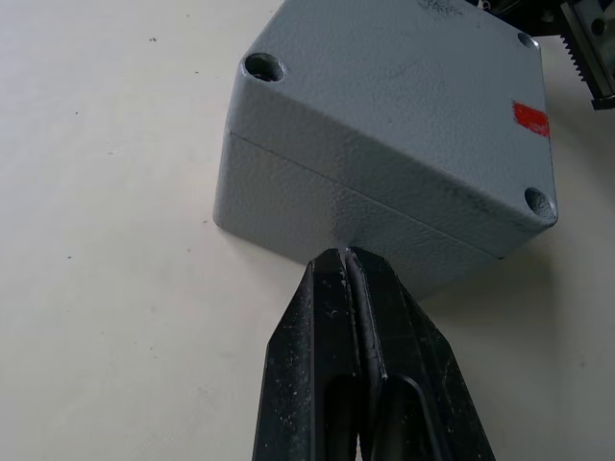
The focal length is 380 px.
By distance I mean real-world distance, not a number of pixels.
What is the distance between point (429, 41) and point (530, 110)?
32mm

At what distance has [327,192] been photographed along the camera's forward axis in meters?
0.09

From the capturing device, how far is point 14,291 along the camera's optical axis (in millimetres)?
93

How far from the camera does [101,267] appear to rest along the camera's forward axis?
10.1 centimetres

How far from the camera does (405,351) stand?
6.0cm

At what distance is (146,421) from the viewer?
8.8 centimetres

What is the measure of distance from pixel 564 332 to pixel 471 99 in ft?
0.31

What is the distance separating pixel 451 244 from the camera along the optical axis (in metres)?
0.09

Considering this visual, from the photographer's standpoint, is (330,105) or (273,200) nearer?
(330,105)

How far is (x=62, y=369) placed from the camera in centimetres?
8.8

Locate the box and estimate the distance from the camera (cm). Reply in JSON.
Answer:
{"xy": [288, 206], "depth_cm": 9.5}

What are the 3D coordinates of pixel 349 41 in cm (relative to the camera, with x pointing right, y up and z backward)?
(0.9, 4.3, -8.5)

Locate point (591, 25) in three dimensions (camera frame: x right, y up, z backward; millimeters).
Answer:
(98, 71, -130)

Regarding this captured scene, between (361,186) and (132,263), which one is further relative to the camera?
(132,263)

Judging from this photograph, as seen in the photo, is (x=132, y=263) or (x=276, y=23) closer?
(x=276, y=23)

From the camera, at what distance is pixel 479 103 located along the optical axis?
9.2 cm

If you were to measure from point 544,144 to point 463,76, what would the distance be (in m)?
0.03
